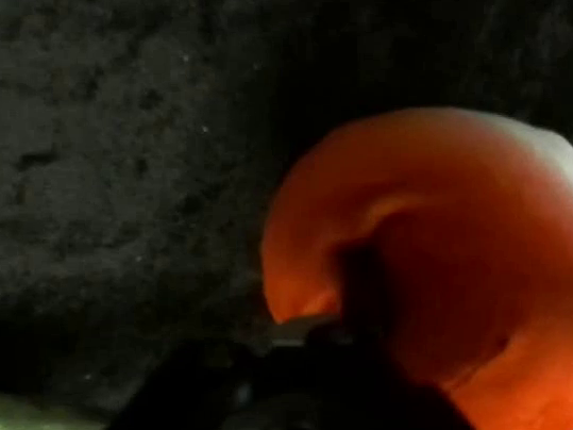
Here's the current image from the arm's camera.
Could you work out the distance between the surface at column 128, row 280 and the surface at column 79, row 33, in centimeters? It comes to 7.2 cm.
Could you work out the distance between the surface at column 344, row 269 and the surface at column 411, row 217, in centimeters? It comes to 1.7 cm.
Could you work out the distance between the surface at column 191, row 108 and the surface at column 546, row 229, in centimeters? It comes to 8.7 cm.
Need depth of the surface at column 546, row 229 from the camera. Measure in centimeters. It's roughly 14.5 cm from the lens.
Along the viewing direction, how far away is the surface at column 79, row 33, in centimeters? 17.2 cm, roughly.
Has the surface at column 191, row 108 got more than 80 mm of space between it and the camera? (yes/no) yes
